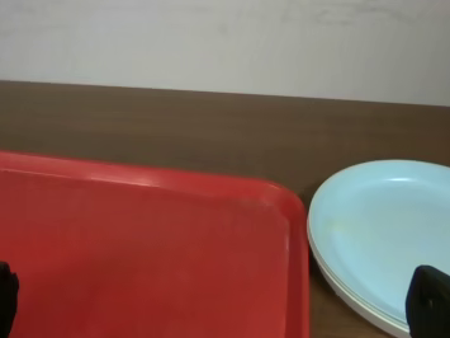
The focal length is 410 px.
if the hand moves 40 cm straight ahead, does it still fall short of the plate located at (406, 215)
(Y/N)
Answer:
N
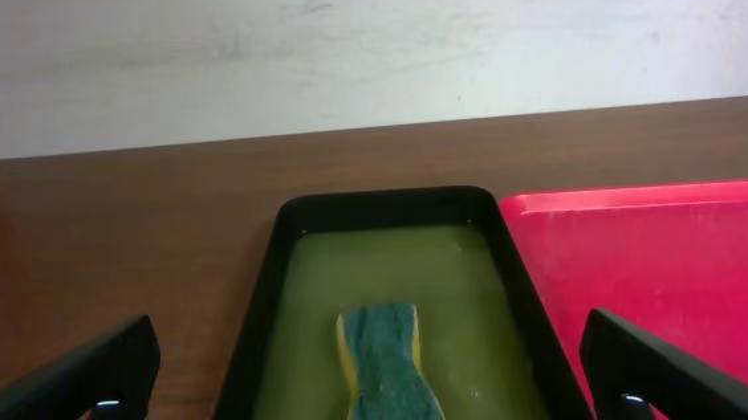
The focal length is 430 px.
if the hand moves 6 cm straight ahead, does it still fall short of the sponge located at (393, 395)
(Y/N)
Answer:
Y
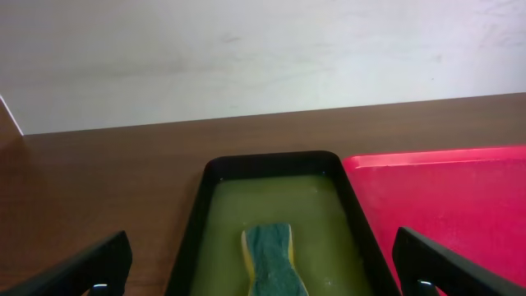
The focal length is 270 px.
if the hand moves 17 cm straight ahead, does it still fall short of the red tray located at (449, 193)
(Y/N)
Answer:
Y
